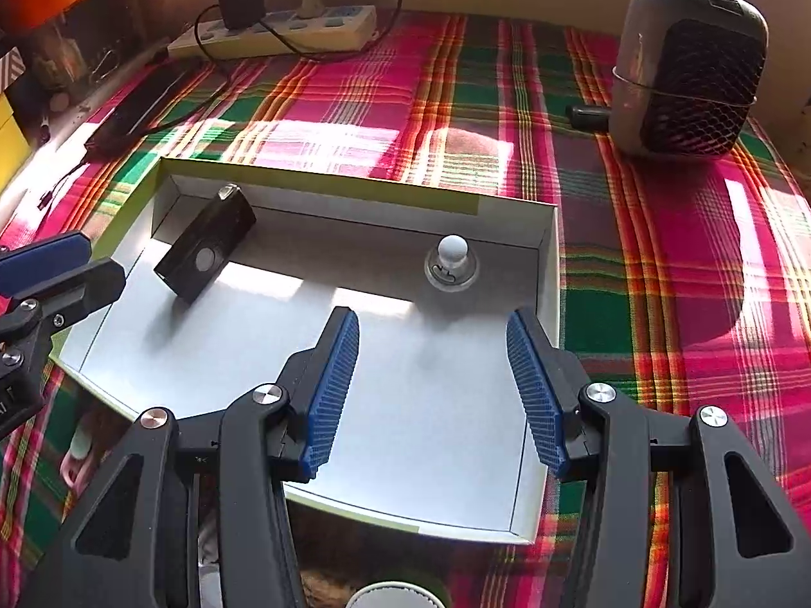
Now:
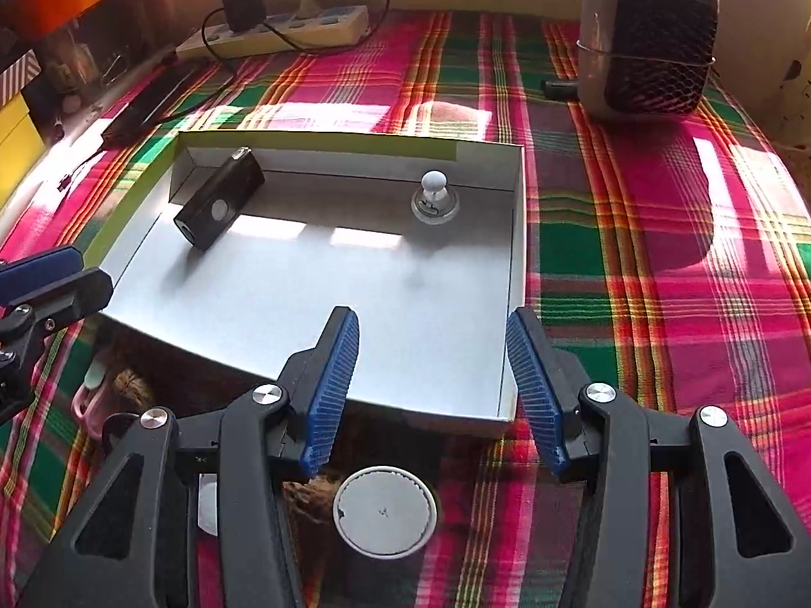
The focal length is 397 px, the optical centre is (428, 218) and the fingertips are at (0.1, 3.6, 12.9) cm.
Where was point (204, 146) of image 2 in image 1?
[188, 175]
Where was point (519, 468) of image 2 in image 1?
[531, 563]
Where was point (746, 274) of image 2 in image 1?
[772, 343]
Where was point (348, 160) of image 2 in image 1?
[352, 206]
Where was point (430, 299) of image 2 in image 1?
[444, 383]
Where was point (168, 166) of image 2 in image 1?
[151, 195]
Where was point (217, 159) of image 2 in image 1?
[203, 190]
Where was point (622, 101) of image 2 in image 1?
[658, 140]
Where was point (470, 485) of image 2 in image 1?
[480, 581]
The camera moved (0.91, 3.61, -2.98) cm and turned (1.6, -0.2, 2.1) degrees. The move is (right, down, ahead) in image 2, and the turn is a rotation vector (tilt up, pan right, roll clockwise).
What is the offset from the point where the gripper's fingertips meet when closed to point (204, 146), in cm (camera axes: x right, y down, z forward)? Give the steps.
Same point in image 1: (188, 175)
Lens distortion: too large to triangulate
Depth by eye ≈ 25.2 cm
Right of the camera ≈ -16.4 cm
Down from the camera ≈ -5.2 cm
Offset = (right, down, depth) - fingertips = (-16.4, -5.2, 25.2) - (0.1, 3.6, 12.9) = (-16.5, -8.8, 12.3) cm
Is that point where the fingertips would close? no
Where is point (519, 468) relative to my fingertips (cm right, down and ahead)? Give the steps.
Same point in image 1: (531, 563)
Lens distortion: too large to triangulate
Depth by eye ≈ 13.3 cm
Right of the camera ≈ 3.6 cm
Down from the camera ≈ 10.0 cm
Offset = (right, down, depth) - fingertips = (3.6, 10.0, 13.3) - (0.1, 3.6, 12.9) = (3.5, 6.4, 0.4) cm
Is that point where the fingertips would close? no
